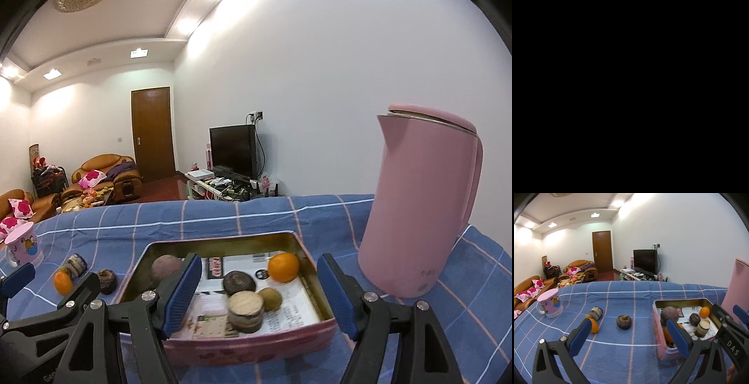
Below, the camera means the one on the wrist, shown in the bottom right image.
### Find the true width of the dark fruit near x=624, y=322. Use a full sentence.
The dark fruit near x=624, y=322 has a width of 3.8 cm.

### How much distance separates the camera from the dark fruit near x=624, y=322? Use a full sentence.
The camera is separated from the dark fruit near x=624, y=322 by 20.8 cm.

